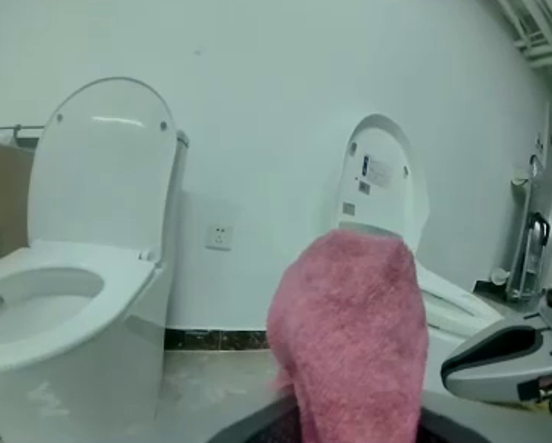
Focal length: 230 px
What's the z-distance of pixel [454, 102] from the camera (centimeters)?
96.9
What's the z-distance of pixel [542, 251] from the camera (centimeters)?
101.3
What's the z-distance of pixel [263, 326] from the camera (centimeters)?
86.1
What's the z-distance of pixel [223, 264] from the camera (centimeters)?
81.5
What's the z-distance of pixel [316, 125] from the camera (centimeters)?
84.1
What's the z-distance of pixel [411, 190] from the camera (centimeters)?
83.3
